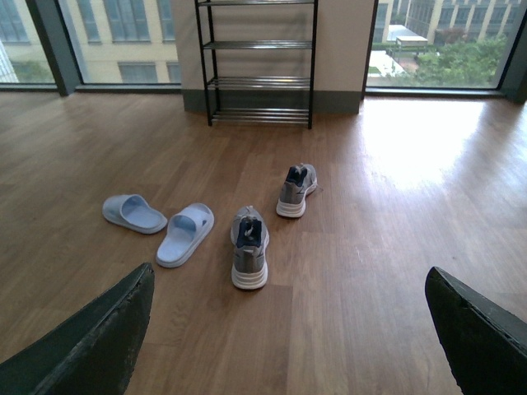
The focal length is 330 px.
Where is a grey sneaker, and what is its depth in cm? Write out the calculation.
Pixel: (300, 180)
Endpoints: (288, 216), (308, 164)
Size in the image = sqrt((308 - 288)^2 + (216 - 164)^2) = 56 px
Actual size: about 17.8 cm
Depth = focal length * actual size / size in the image = 330 * 17.8 / 56 = 104.9 cm
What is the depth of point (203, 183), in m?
1.16
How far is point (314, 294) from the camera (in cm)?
74.6
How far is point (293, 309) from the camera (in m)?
0.71
